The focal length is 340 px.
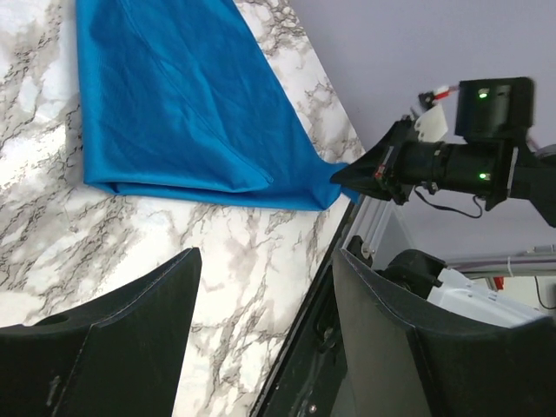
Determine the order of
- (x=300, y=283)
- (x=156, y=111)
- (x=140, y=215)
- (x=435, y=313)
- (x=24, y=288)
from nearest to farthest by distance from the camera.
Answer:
1. (x=435, y=313)
2. (x=24, y=288)
3. (x=140, y=215)
4. (x=156, y=111)
5. (x=300, y=283)

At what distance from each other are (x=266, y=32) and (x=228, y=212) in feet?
0.94

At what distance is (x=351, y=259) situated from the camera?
0.411 feet

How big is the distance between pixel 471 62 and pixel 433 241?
0.41 metres

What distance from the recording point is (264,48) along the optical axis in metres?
0.49

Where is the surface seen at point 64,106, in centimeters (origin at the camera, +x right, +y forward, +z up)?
(-18.0, 28.1, 8.9)

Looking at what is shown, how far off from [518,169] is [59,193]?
16.56 inches

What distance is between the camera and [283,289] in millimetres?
454

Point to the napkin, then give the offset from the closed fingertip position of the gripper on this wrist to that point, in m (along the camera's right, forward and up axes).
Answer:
(175,114), offset (-0.105, 0.210, 0.123)

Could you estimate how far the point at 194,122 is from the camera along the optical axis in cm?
37.6

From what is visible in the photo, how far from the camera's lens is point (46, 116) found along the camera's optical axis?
0.27 meters

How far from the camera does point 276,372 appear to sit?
424 mm

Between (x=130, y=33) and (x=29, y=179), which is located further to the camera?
(x=130, y=33)

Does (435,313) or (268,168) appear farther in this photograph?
(268,168)

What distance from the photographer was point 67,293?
10.43 inches

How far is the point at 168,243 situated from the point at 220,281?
7.6cm

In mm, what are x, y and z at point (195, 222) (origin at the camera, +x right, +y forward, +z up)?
(-91, 363, -11)

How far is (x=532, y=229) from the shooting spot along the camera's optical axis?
2.213 feet
